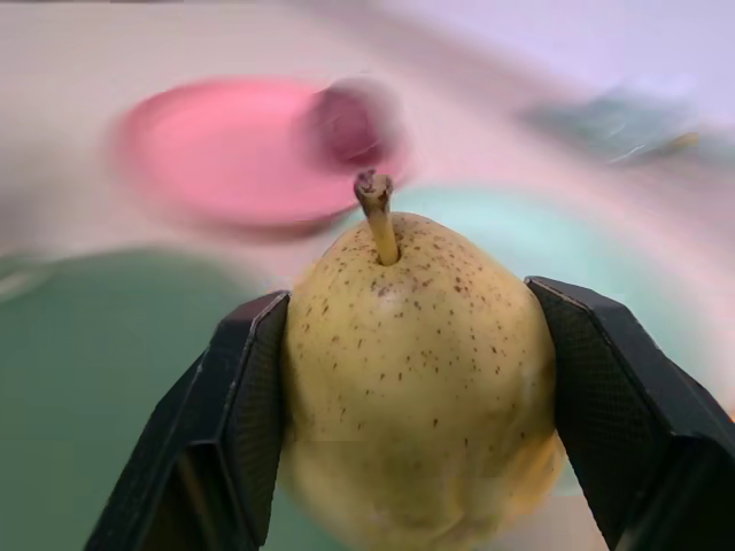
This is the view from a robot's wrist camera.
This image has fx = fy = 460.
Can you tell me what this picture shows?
A dark two-fingered gripper holds a speckled yellow pear, with a blurry pink plate, a reddish round item and green round shapes on a pale surface behind it.
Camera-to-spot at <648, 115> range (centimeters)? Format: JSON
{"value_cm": 44.3}
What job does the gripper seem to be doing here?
Picking up a pear
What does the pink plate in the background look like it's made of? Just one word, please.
Plastic
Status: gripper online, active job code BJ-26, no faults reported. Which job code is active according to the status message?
BJ-26
